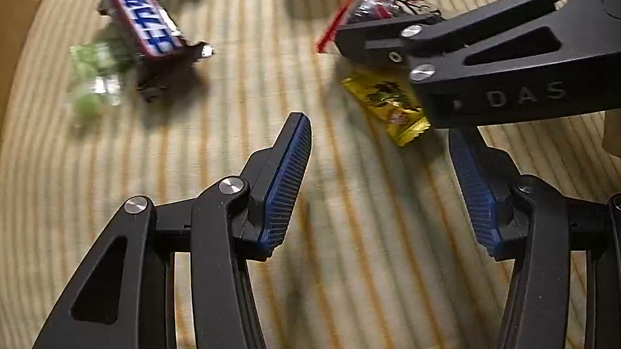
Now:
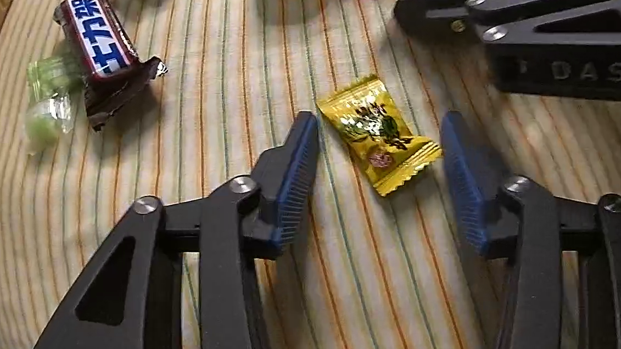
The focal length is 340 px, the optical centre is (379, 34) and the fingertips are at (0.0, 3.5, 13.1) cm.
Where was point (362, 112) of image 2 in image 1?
[379, 87]
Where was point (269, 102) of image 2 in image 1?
[300, 80]
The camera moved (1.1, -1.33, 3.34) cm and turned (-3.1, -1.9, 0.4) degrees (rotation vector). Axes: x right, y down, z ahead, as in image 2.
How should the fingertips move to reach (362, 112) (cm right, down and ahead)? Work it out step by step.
Same point in image 1: (379, 87)
Lens distortion: small
Corrected for the turn = (379, 87) rotated by (3.1, 1.9, -0.4) degrees = (391, 68)
Disparity in y = 68 - 112 = -44 px
Pixels from centre = 68 - 34 = 34 px
Depth = (focal length × move down - pixels from centre × move ahead) / disparity = (340 × (-1.33) - 34 × 3.34) / (-44) = (-452.2 - 113.56) / (-44) = -565.76 / (-44) = 12.9 cm
Right of the camera = (x - centre x) × depth / focal length = (362 - 379) × 12.9 / 340 = -0.6 cm
Down from the camera = (y - centre y) × depth / focal length = (112 - 34) × 12.9 / 340 = 3.0 cm
Offset = (right, down, depth) - fingertips = (-0.6, 3.0, 12.9) - (0.0, 3.5, 13.1) = (-0.6, -0.5, -0.2) cm
Would the fingertips close on that exact spot? yes
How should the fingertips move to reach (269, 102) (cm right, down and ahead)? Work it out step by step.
Same point in image 1: (300, 80)
Lens distortion: too large to triangulate
Depth ≈ 12.7 cm
Right of the camera ≈ -4.3 cm
Down from the camera ≈ 2.7 cm
Offset = (right, down, depth) - fingertips = (-4.3, 2.7, 12.7) - (0.0, 3.5, 13.1) = (-4.3, -0.8, -0.4) cm
Would the fingertips close on that exact spot? maybe
